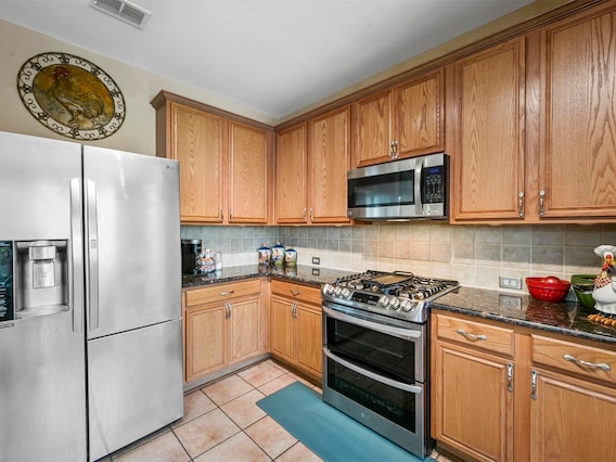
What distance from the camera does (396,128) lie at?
2039 mm

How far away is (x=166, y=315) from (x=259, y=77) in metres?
2.05

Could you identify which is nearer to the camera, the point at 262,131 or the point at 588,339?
the point at 588,339

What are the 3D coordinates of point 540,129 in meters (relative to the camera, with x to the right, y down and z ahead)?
(1.22, -0.53, 1.48)

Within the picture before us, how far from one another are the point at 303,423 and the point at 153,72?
297 cm

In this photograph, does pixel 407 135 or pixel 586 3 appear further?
pixel 407 135

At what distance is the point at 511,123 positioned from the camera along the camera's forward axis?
1569 millimetres

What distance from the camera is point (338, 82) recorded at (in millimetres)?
2583

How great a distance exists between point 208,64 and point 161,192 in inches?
47.1

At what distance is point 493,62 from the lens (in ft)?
5.32

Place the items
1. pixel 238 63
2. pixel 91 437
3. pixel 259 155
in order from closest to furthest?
pixel 91 437 < pixel 238 63 < pixel 259 155

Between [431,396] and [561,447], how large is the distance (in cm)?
56

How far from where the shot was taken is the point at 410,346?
5.32 ft

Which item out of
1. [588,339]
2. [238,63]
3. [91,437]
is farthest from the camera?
[238,63]

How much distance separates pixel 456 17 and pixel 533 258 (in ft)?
5.18

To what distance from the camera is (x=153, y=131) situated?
7.94 feet

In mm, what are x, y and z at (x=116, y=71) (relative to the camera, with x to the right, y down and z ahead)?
(-1502, -1253, 2217)

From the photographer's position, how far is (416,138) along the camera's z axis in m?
1.93

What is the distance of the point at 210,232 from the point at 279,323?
3.68ft

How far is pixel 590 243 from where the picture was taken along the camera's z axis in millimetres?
1581

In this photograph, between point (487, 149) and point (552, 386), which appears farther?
point (487, 149)

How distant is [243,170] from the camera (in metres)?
2.77

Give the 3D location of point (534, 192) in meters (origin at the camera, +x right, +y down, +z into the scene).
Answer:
(1.21, -0.21, 1.51)
